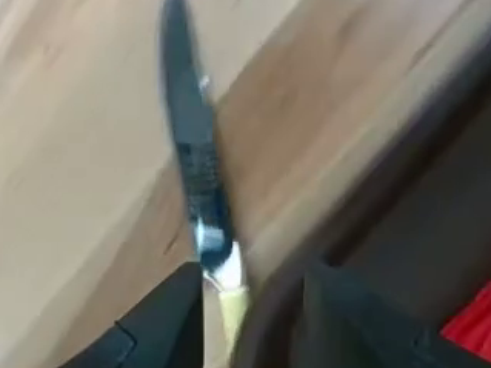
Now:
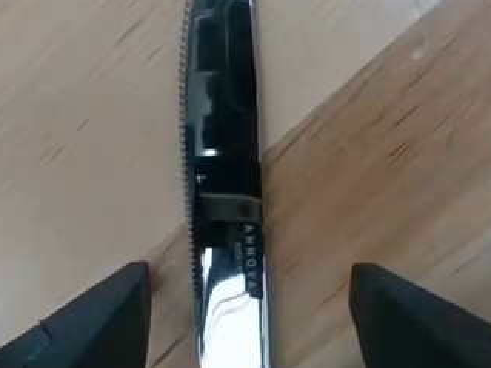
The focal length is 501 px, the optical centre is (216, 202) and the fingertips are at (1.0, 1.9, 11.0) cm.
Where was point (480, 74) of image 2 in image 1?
[324, 48]
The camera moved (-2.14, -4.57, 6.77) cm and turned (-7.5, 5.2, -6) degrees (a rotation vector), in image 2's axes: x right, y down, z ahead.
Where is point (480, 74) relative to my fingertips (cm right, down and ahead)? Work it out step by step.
In image 1: (324, 48)
Lens distortion: small
Without the rotation = (324, 48) rotated by (7.5, -5.2, 6) degrees = (301, -13)
Disparity in x = 301 - 480 = -179 px
Pixels from centre = 301 - 216 = 85 px
Depth = (focal length · move right - pixels from centre · move ahead) / disparity = (501 · (-2.14) - 85 · 6.77) / (-179) = (-1072.14 - 575.45) / (-179) = -1647.59 / (-179) = 9.2 cm
Right of the camera = (x - centre x) · depth / focal length = (480 - 216) · 9.2 / 501 = 4.8 cm
Down from the camera = (y - centre y) · depth / focal length = (74 - 202) · 9.2 / 501 = -2.4 cm
Offset = (right, down, depth) - fingertips = (4.8, -2.4, 9.2) - (1.0, 1.9, 11.0) = (3.8, -4.3, -1.8) cm
Between the fingers? no
